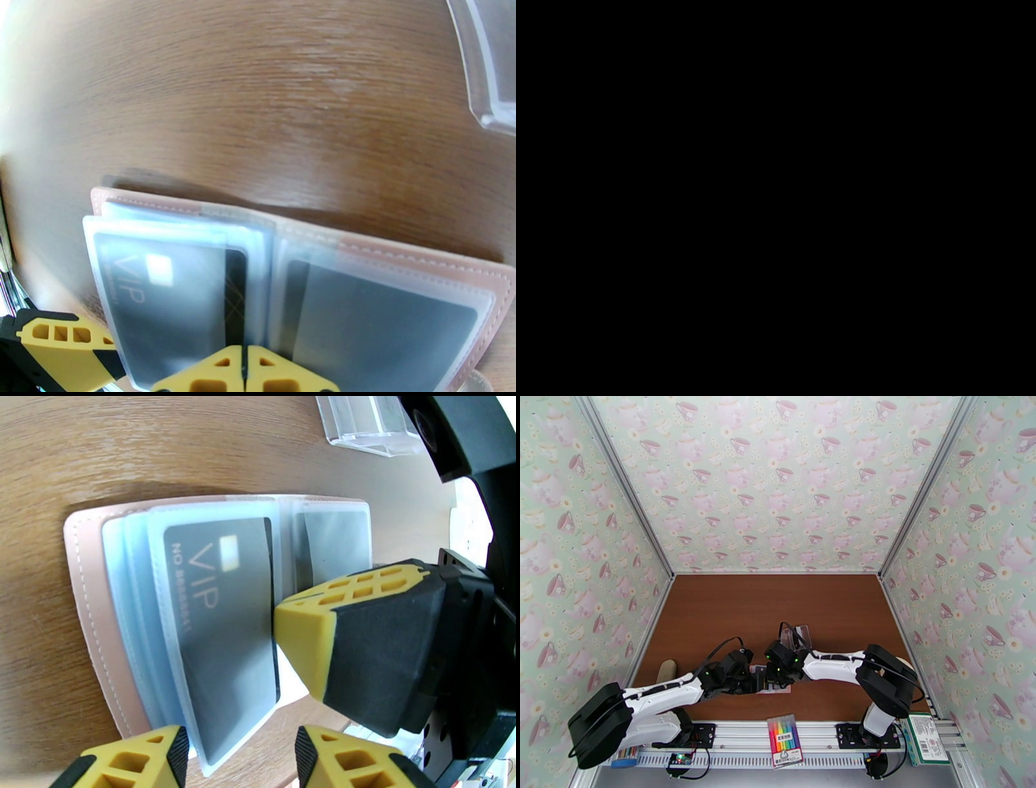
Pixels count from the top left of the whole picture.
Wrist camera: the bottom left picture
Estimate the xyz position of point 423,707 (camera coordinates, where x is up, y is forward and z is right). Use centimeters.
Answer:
(-3.7, 7.0, 6.1)

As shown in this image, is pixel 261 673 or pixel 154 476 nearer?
pixel 154 476

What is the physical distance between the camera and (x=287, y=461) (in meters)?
0.112

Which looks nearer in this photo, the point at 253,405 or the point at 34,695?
the point at 34,695

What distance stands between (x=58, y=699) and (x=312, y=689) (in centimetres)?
8.8

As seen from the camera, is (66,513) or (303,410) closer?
(66,513)

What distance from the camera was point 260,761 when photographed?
13.7 cm

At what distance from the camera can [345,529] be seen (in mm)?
121

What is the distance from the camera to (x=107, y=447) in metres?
0.068

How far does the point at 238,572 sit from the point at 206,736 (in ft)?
0.199

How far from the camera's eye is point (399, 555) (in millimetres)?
201

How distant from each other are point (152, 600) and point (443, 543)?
0.415 m

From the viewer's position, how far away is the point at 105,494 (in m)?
0.072

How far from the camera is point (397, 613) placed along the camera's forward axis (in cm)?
6.6

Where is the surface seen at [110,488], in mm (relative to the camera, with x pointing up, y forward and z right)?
(35, 72, -42)

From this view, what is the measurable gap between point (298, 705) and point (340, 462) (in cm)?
14.3

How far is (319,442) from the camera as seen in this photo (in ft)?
0.406
